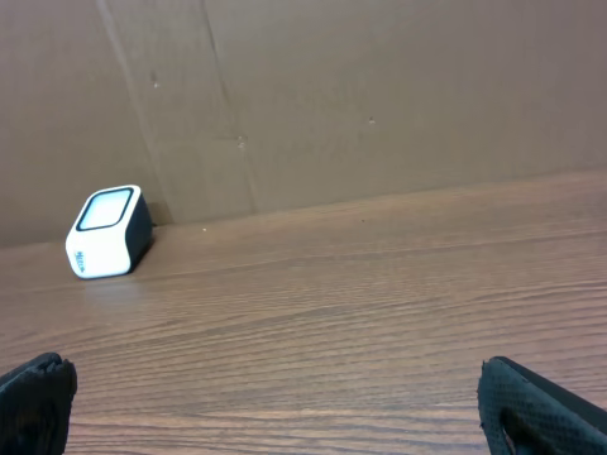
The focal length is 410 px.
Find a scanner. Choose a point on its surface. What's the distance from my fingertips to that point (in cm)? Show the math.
Where the fingertips would meet: pixel (283, 376), depth ≈ 9.5 cm
Scanner: pixel (109, 234), depth ≈ 54.7 cm
Ahead = object depth − fingertip depth = 54.7 − 9.5 = 45.2 cm
Right of the fingertips ≈ -23.4 cm
Down from the fingertips ≈ -2.3 cm
Total distance = √(ahead² + right² + down²) = √(45.2² + (-23.4)² + (-2.3)²) = 50.9 cm
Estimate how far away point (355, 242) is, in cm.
51.4
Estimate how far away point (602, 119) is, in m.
0.527
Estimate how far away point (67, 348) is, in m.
0.438
